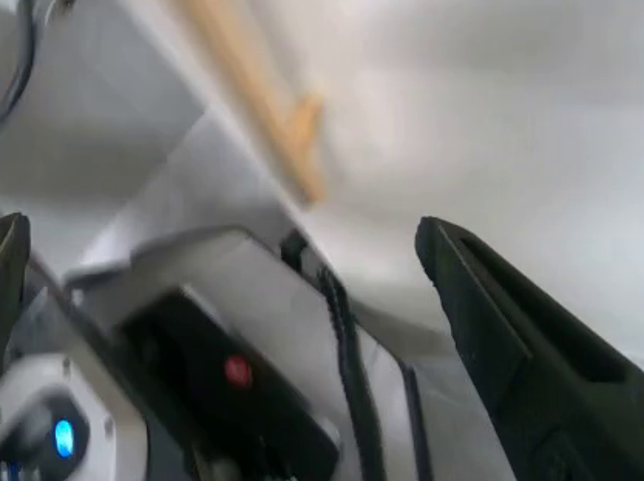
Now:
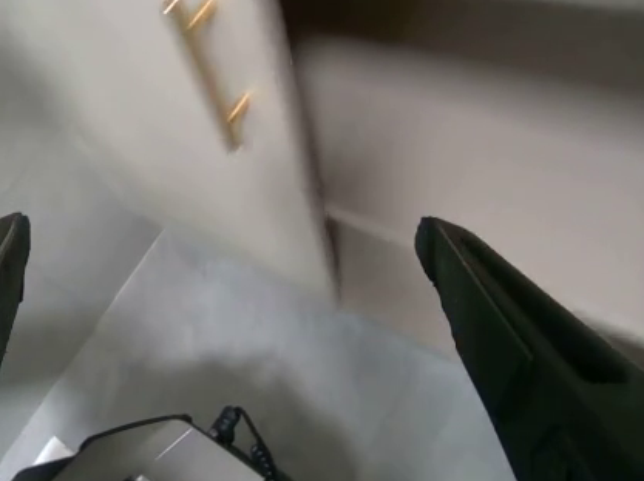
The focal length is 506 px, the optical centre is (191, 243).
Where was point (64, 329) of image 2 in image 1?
[132, 148]
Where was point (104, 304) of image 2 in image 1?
[178, 129]
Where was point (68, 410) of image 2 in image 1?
[133, 239]
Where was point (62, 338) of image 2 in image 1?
[130, 158]
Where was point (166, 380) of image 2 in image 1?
[234, 214]
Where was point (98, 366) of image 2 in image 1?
[166, 196]
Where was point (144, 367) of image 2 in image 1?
[213, 200]
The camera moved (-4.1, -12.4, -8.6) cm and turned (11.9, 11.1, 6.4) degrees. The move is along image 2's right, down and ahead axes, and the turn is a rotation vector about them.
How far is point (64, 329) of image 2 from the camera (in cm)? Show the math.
Match in image 1: (132, 148)
Lens distortion: small
Corrected for the turn = (132, 148) rotated by (-11.9, -11.1, -6.4) degrees = (26, 265)
Disparity in y = 265 - 329 = -64 px
Pixels from centre = 265 - 243 = 22 px
Depth = (focal length * move down - pixels from centre * move ahead) / disparity = (506 * (-12.4) - 22 * (-8.6)) / (-64) = (-6274.4 - (-189.2)) / (-64) = -6085.2 / (-64) = 95.1 cm
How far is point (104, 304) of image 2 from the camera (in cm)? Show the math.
Match in image 1: (178, 129)
Lens distortion: small
Corrected for the turn = (178, 129) rotated by (-11.9, -11.1, -6.4) degrees = (73, 242)
Disparity in y = 242 - 304 = -62 px
Pixels from centre = 242 - 243 = -1 px
Depth = (focal length * move down - pixels from centre * move ahead) / disparity = (506 * (-12.4) - (-1) * (-8.6)) / (-62) = (-6274.4 - 8.6) / (-62) = -6283 / (-62) = 101.3 cm
